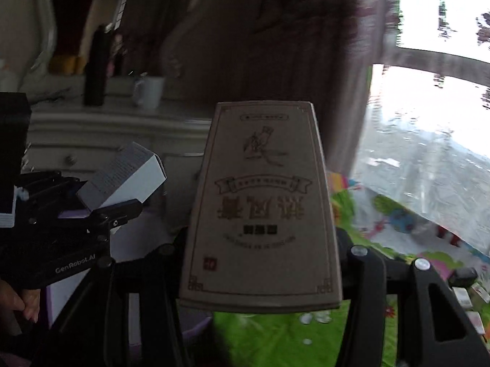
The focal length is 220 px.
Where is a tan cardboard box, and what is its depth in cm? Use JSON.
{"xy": [261, 210], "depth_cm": 8.2}
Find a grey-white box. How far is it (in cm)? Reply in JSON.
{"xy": [127, 174], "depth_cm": 16.5}
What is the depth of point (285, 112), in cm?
11.8
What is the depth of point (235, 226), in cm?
7.8
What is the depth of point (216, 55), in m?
0.920
